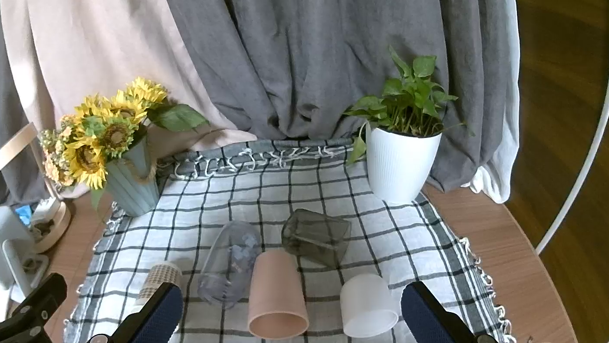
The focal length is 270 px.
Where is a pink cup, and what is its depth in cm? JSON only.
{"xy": [277, 302], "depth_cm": 29.0}
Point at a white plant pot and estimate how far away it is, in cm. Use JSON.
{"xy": [400, 162], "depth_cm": 42.3}
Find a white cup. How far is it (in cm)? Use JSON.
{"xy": [368, 310], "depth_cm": 27.8}
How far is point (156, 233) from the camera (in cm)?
48.5
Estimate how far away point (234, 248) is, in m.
0.360
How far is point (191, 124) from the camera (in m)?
0.503
